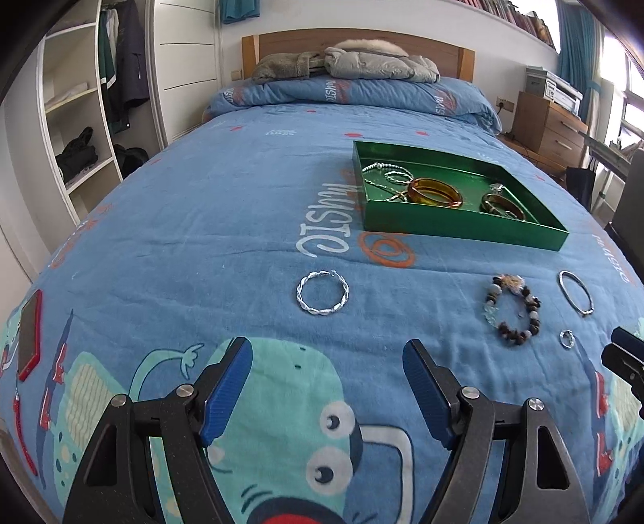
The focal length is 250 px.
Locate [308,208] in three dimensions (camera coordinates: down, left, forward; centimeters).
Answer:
(-7.5, 2.1, 27.2)

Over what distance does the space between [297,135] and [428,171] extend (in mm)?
324

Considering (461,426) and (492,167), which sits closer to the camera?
(461,426)

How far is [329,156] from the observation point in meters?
0.399

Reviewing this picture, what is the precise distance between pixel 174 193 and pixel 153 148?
3.801ft

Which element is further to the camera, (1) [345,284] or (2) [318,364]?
(1) [345,284]

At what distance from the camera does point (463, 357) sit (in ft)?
0.495

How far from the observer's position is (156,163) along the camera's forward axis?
1.640 ft

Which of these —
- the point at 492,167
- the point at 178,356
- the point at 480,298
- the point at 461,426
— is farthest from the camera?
the point at 492,167

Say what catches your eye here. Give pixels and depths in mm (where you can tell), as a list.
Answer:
- green tray (463,232): 232 mm
- plain silver bangle (576,292)
- beaded bracelet (513,310)
- red phone (30,335)
- twisted silver bangle (322,292)
- silver chain (376,165)

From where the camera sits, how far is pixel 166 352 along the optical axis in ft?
0.508

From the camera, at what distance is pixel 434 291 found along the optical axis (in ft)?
0.626

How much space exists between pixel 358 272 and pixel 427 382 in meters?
0.128

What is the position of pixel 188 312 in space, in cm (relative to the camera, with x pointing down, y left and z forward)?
(3.1, 11.4, 17.9)

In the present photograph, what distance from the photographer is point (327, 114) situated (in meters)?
0.756

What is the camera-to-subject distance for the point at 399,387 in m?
0.142

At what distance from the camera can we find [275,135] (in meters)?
0.524

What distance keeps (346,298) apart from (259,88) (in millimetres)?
1255
